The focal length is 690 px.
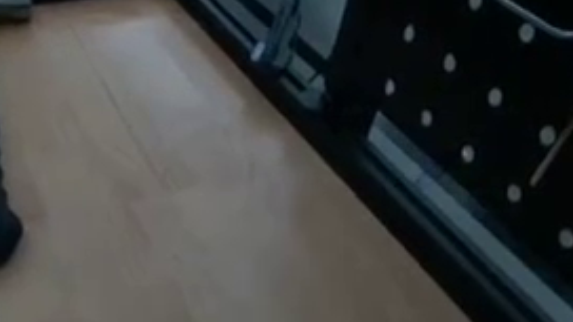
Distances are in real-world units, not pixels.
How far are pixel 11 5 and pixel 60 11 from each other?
4.4cm

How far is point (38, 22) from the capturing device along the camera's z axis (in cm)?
51.9

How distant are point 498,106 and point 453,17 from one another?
4.9 cm

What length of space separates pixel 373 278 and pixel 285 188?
0.258 ft

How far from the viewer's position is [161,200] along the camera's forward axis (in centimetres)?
37.8

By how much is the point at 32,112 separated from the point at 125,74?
7.9cm

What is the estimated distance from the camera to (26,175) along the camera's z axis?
373 millimetres

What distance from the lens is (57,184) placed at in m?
0.373

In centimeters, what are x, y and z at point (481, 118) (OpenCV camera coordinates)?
(9.0, -1.9, 35.3)

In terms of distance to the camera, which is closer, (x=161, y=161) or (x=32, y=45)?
(x=161, y=161)

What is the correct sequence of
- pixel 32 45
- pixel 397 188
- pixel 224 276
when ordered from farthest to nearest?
pixel 32 45 > pixel 397 188 > pixel 224 276

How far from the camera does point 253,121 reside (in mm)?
458

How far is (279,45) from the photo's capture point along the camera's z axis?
1.601ft

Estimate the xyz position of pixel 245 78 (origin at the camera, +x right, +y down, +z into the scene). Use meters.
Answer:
(-0.031, -0.058, 0.498)

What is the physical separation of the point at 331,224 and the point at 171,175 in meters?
0.095

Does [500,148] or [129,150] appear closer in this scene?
[500,148]

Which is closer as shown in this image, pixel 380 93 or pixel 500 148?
pixel 500 148

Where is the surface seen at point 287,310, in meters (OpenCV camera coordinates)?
(0.000, 0.072, 0.331)

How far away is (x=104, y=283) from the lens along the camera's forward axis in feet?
1.052

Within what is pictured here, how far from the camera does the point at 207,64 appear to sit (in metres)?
0.507

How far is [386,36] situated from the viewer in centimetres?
40.0

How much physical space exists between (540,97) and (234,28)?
256 millimetres

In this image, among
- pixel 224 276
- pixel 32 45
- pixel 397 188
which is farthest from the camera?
pixel 32 45
